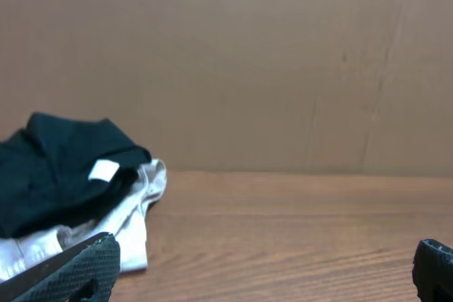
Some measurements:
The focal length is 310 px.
To grasp the black garment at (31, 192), the jaws have to slide left.
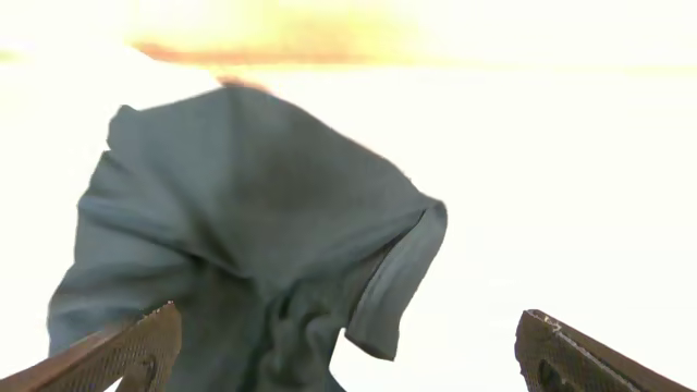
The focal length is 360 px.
To grasp the black garment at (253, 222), the jaws have to slide left.
